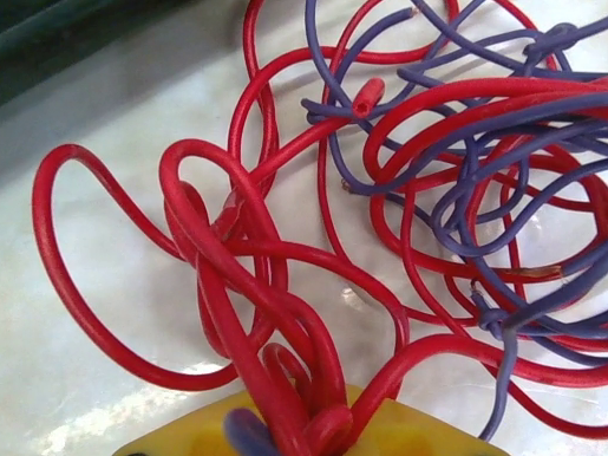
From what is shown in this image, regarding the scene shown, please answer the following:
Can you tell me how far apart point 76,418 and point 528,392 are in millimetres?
96

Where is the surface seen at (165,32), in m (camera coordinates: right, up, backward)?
(-0.033, 0.047, -0.113)

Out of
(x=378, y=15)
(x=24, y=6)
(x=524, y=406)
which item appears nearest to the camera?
(x=24, y=6)

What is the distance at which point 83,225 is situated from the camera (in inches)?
4.01

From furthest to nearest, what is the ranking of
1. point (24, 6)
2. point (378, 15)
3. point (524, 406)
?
point (378, 15) → point (524, 406) → point (24, 6)

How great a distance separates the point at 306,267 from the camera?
0.337 feet

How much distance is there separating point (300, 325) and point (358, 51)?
70 millimetres

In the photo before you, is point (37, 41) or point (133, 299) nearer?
point (37, 41)

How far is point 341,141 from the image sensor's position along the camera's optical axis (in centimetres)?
10.9

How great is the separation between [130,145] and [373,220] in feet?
0.189

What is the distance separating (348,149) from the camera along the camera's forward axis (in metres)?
0.109

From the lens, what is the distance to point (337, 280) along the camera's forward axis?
0.102 meters

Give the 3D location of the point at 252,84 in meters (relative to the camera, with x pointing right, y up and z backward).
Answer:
(-0.012, 0.032, -0.105)

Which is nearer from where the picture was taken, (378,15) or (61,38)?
(61,38)

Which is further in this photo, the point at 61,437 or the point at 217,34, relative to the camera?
the point at 217,34

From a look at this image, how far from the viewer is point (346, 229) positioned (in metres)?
0.105

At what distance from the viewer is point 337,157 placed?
0.336ft

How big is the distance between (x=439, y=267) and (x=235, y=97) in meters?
0.061

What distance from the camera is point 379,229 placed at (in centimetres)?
9.9

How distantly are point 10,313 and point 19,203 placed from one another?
0.024 metres

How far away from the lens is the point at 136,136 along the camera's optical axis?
0.107m

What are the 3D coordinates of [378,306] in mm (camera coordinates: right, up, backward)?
(16, -17, -102)

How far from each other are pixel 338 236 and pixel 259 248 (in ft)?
0.108
